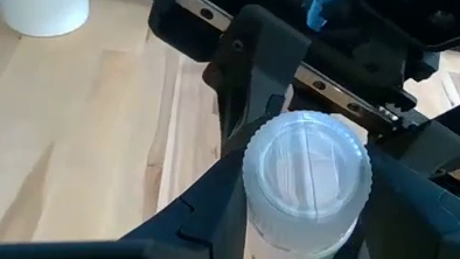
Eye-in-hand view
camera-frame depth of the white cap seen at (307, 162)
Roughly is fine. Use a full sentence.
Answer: From the lens, the white cap seen at (307, 162) is about 9 centimeters away.
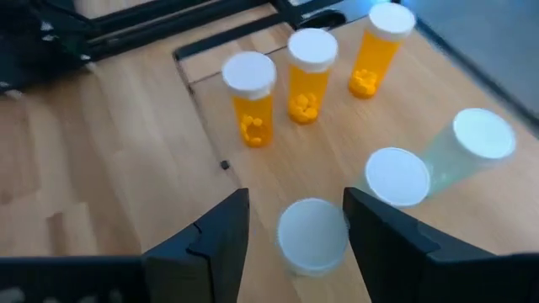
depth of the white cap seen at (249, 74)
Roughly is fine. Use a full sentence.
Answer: From the lens, the white cap seen at (249, 74) is about 14 centimeters away.
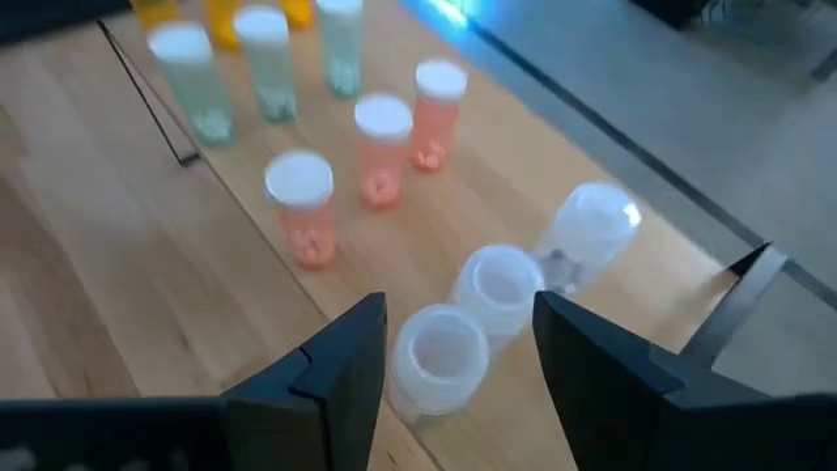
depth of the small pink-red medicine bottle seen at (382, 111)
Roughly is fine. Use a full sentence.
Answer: From the lens, the small pink-red medicine bottle seen at (382, 111) is about 19 centimeters away.
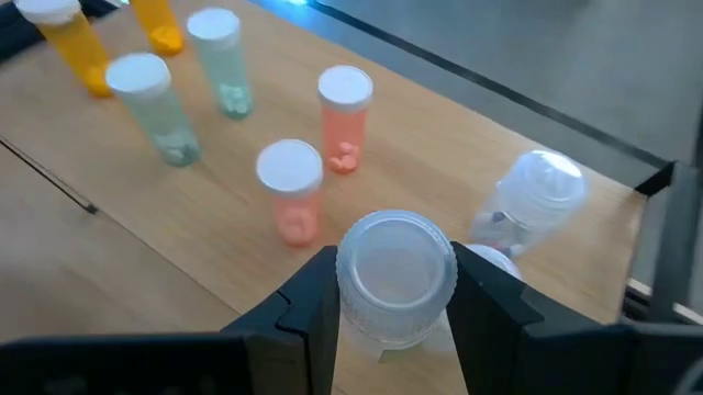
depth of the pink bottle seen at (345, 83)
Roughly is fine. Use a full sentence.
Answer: From the lens, the pink bottle seen at (345, 83) is about 17 centimeters away.
